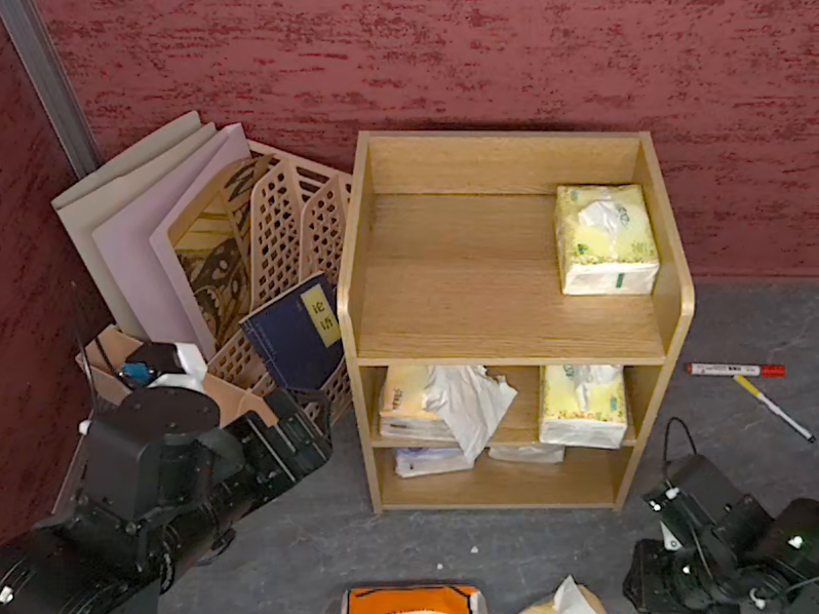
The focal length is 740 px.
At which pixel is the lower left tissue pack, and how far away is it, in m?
(466, 406), 0.806 m
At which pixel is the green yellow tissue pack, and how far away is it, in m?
(608, 243), 0.748 m
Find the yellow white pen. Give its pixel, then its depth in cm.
(767, 399), 107.8 cm
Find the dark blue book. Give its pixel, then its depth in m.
(288, 329), 0.972 m
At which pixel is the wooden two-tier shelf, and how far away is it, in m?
(515, 305), 0.766 m
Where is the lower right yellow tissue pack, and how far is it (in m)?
(583, 405), 0.793 m
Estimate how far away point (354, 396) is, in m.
0.766
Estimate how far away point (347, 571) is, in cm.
91.5
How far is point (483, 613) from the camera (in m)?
0.831
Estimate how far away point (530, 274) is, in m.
0.793
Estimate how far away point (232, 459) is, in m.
0.539
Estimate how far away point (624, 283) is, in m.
0.752
